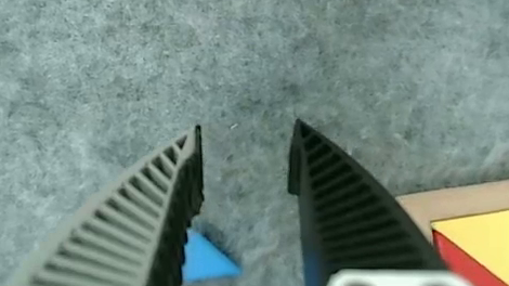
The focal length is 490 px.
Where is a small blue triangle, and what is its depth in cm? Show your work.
Position in the image: (205, 259)
Edge pixels: (207, 237), (212, 278)
Apparent span = √((212 - 207)² + (278 - 237)²) = 41 px
Real span ≈ 1.3 cm
Distance from the camera = focal length × real span / apparent span = 490 × 1.3 / 41 = 15.5 cm
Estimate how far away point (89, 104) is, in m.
0.178
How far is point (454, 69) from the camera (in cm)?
20.4
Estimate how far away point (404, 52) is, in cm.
20.2
